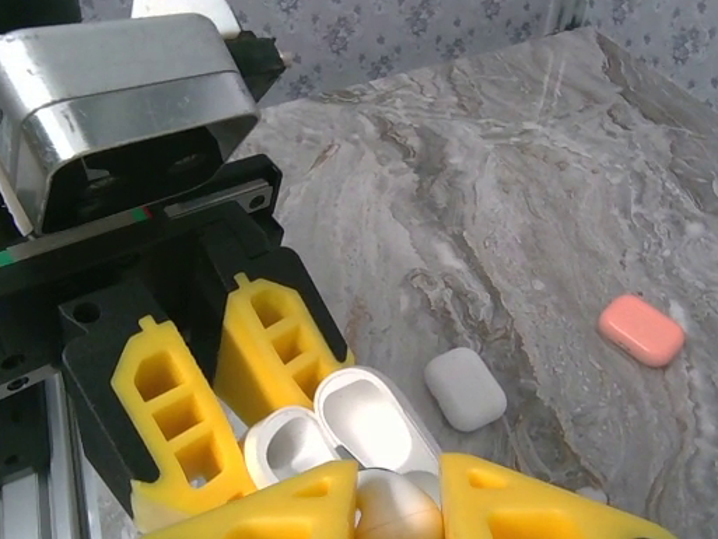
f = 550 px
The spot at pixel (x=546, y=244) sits 48.7 centimeters from the camera.
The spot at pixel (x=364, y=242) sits 49.9 centimeters from the camera.
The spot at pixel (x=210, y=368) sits 18.4 centimeters from the camera.
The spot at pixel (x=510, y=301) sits 44.8 centimeters from the camera.
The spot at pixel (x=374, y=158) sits 57.8 centimeters from the camera.
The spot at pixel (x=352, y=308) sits 45.2 centimeters from the camera.
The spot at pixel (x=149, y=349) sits 13.7 centimeters from the camera.
